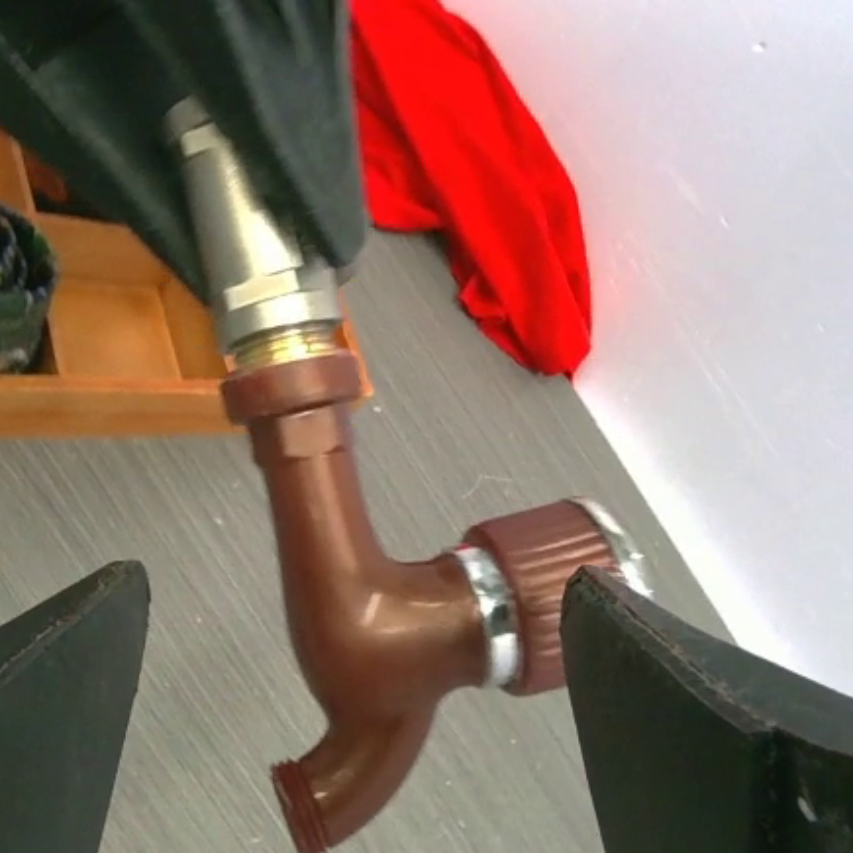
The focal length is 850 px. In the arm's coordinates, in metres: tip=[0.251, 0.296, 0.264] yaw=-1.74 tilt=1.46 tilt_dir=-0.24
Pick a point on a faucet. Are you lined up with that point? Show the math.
Faucet: at (377, 608)
Spot straight below the gripper: (336, 590)
Gap right in the picture ≈ 0.007 m
Gap up in the picture ≈ -0.002 m
Picture right, in the arm's axes = (cos(yaw), sin(yaw)) = (cos(-1.74), sin(-1.74)) = (-0.168, -0.986)
Picture up, in the arm's axes = (-sin(yaw), cos(yaw)) = (0.986, -0.168)
Move = gap right × picture right + gap up × picture up = 0.007 × (-0.168, -0.986) + (-0.002) × (0.986, -0.168) = (-0.003, -0.007) m
Goal = tip + move = (0.251, 0.296) + (-0.003, -0.007) = (0.248, 0.289) m
Distance to move = √((-0.003)² + (-0.007)²) = 0.008 m
Lined up (within 0.02 m)? 0.008 < 0.02, so yes
